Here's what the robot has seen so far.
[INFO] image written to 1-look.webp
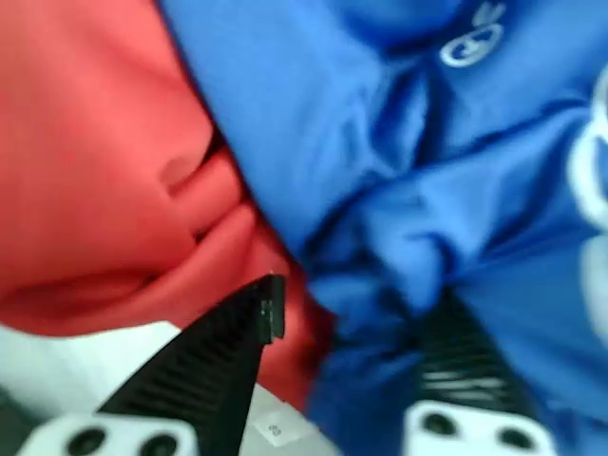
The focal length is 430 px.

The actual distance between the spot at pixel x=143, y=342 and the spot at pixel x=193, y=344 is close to 0.038 m.
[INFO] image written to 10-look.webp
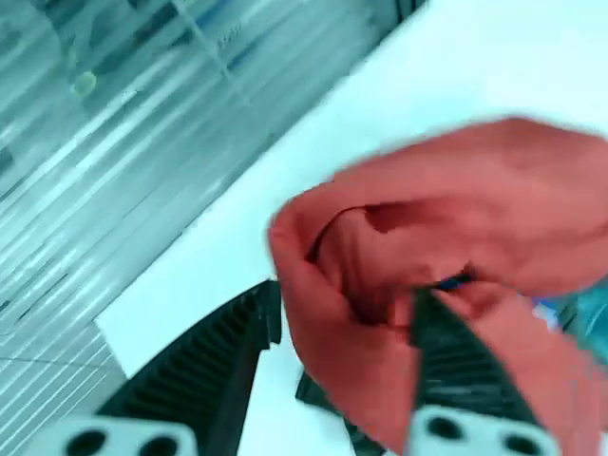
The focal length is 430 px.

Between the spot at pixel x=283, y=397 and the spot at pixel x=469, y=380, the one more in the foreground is the spot at pixel x=469, y=380.
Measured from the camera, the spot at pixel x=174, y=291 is 0.360 m away.
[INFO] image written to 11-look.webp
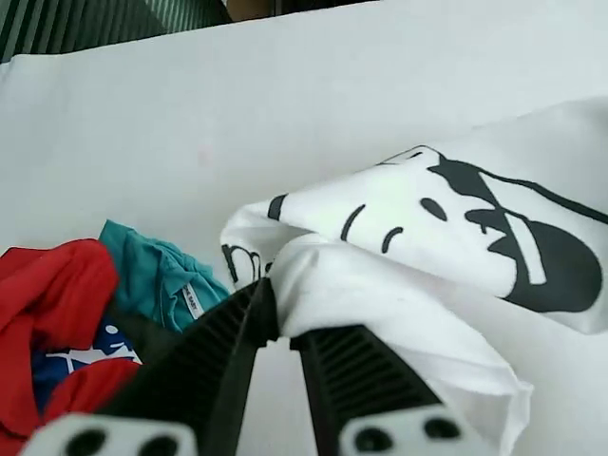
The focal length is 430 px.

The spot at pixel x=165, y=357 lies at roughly 0.095 m from the camera.
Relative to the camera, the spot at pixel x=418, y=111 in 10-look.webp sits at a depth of 0.349 m.
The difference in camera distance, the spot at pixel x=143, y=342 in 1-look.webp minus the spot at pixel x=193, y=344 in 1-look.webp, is 0.031 m.
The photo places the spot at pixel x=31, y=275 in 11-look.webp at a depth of 0.297 m.
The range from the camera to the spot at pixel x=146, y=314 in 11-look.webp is 0.361 m.
